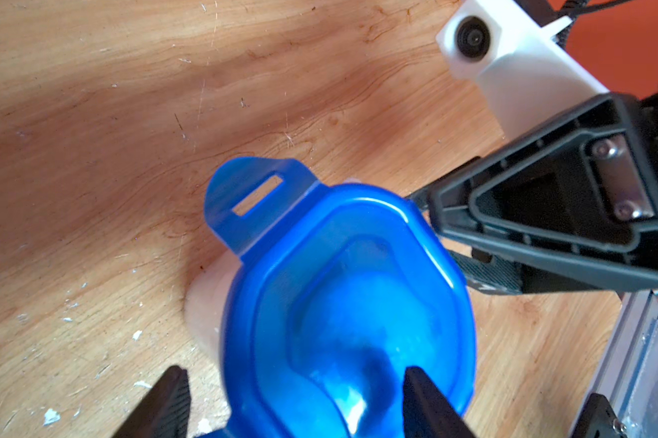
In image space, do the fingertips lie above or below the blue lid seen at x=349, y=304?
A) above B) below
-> B) below
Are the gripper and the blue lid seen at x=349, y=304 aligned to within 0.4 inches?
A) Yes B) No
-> B) No
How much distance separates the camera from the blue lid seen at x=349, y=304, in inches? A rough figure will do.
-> 4 inches
